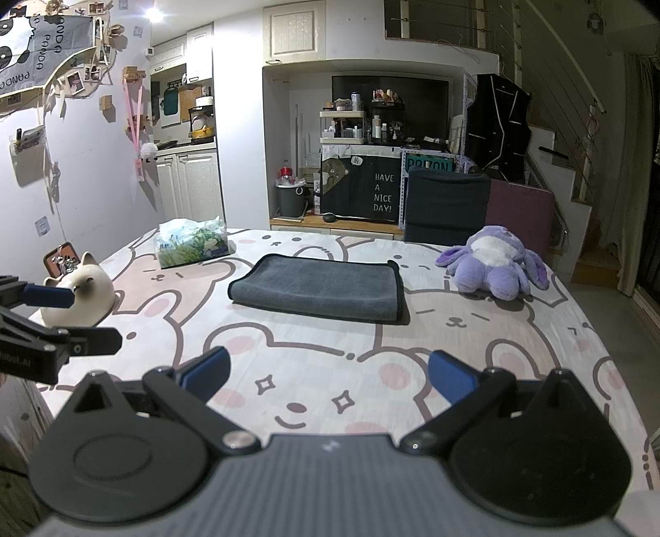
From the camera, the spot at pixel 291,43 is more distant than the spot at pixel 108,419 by one hundred sixty-one centimetres.
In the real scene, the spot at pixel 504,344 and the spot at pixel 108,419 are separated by fifty centimetres, point to point.
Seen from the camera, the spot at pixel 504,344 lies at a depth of forty-two centimetres.
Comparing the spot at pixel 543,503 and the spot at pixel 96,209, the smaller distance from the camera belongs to the spot at pixel 543,503.
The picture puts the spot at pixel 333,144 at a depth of two hundred thirteen centimetres.
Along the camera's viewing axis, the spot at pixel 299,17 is one hundred fifty-four centimetres out.
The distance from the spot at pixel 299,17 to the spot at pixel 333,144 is one hundred four centimetres.
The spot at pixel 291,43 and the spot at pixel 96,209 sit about one hundred seventy centimetres from each other.
